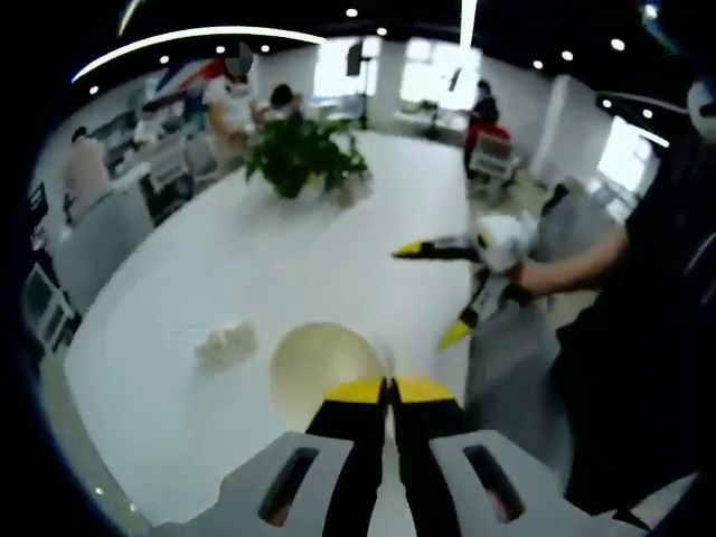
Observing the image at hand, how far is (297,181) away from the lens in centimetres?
66.2

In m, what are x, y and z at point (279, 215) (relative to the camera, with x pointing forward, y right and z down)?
(0.733, -0.352, -0.203)

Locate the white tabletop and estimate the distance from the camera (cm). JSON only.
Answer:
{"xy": [280, 257], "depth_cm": 58.8}

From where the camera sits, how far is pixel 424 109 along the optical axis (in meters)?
3.429

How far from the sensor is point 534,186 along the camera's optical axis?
3.675 m

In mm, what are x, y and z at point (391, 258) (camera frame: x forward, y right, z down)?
(624, 20, -43)

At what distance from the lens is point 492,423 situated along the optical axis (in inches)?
12.05

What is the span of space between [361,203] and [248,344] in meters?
0.604

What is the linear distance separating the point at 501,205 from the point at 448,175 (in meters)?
2.054

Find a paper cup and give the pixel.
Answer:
[326, 368]

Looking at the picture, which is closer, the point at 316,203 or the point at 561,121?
the point at 316,203

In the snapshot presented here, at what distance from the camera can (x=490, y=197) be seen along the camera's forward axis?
111.64 inches

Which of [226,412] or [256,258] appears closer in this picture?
[226,412]

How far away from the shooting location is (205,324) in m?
0.415

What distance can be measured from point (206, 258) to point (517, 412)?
822 millimetres

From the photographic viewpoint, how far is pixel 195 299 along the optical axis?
17.96 inches

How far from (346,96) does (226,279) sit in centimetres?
572.4

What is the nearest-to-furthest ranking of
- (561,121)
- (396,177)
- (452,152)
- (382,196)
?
(382,196)
(396,177)
(452,152)
(561,121)

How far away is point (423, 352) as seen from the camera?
44.1 cm
